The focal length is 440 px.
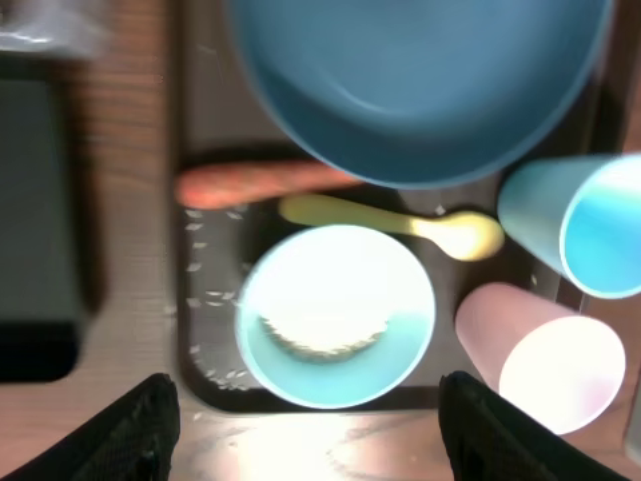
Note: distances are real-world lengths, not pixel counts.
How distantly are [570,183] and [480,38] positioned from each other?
0.111m

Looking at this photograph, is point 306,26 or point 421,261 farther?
point 421,261

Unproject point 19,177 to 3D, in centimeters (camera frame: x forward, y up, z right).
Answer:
(25.8, 3.9, -18.6)

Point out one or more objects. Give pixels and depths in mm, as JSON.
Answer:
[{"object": "yellow spoon", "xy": [410, 219], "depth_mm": 297}]

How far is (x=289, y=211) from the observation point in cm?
28.3

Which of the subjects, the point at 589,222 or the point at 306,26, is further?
the point at 589,222

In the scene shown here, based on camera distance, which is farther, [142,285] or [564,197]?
[142,285]

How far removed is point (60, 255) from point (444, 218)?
0.840 ft

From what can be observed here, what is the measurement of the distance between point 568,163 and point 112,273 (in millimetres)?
289

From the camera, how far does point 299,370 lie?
0.286 metres

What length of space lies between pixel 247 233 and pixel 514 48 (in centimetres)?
20.2

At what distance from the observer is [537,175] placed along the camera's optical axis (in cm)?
27.0

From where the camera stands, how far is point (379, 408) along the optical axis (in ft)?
1.100

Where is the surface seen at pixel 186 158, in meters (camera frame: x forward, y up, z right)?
(0.270, 0.052, -0.085)

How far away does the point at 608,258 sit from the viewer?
10.24 inches

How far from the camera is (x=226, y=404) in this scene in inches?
12.28

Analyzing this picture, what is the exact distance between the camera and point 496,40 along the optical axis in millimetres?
272

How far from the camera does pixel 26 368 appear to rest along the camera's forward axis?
26.9 cm
